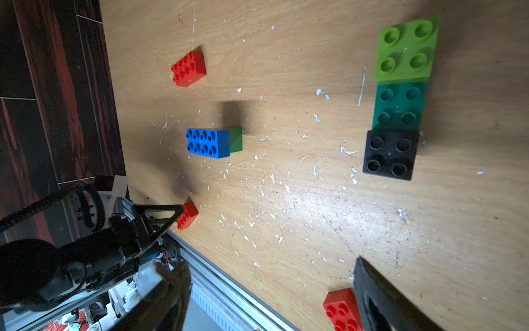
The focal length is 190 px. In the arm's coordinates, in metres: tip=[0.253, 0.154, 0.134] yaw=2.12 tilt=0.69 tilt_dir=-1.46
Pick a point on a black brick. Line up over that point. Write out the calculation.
Black brick: at (389, 155)
Going straight down, the gripper lands at: (341, 196)
Error right in the image ≈ 0.041 m
Error up in the image ≈ 0.049 m
Image right, in the arm's axes = (cos(yaw), sin(yaw)) = (cos(2.12), sin(2.12)) = (-0.522, 0.853)
Image up, in the arm's axes = (-sin(yaw), cos(yaw)) = (-0.853, -0.522)
Move = error right · image right + error up · image up = 0.041 · (-0.522, 0.853) + 0.049 · (-0.853, -0.522) = (-0.063, 0.009) m
New position = tip + move = (0.253, 0.154) + (-0.063, 0.009) = (0.190, 0.163) m
Distance to move = √((-0.063)² + 0.009²) = 0.064 m
Lined up before moving (within 0.02 m)? 0.064 ≥ 0.02, so no
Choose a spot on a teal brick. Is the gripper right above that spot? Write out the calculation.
Teal brick: at (399, 106)
Going straight down, the gripper lands at: (341, 196)
Error right in the image ≈ 0.043 m
Error up in the image ≈ 0.082 m
Image right, in the arm's axes = (cos(yaw), sin(yaw)) = (cos(2.12), sin(2.12)) = (-0.522, 0.853)
Image up, in the arm's axes = (-sin(yaw), cos(yaw)) = (-0.853, -0.522)
Move = error right · image right + error up · image up = 0.043 · (-0.522, 0.853) + 0.082 · (-0.853, -0.522) = (-0.092, -0.006) m
New position = tip + move = (0.253, 0.154) + (-0.092, -0.006) = (0.161, 0.148) m
Distance to move = √((-0.092)² + (-0.006)²) = 0.092 m
Lined up (within 0.02 m)? 0.092 ≥ 0.02, so no
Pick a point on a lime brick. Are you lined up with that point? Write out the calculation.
Lime brick: at (406, 48)
Going straight down, the gripper lands at: (341, 196)
Error right in the image ≈ 0.043 m
Error up in the image ≈ 0.113 m
Image right, in the arm's axes = (cos(yaw), sin(yaw)) = (cos(2.12), sin(2.12)) = (-0.522, 0.853)
Image up, in the arm's axes = (-sin(yaw), cos(yaw)) = (-0.853, -0.522)
Move = error right · image right + error up · image up = 0.043 · (-0.522, 0.853) + 0.113 · (-0.853, -0.522) = (-0.119, -0.022) m
New position = tip + move = (0.253, 0.154) + (-0.119, -0.022) = (0.134, 0.132) m
Distance to move = √((-0.119)² + (-0.022)²) = 0.121 m
Lined up (within 0.02 m)? 0.121 ≥ 0.02, so no
